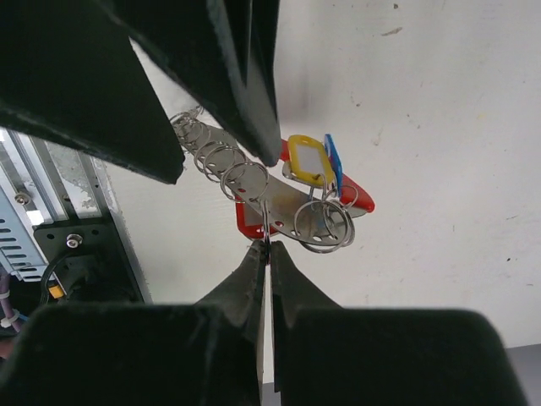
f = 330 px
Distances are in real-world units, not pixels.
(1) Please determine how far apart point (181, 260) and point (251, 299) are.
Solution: 28.5 cm
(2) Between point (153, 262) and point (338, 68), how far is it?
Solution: 25.8 cm
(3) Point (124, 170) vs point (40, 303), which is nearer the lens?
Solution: Point (124, 170)
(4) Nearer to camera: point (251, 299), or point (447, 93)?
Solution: Point (251, 299)
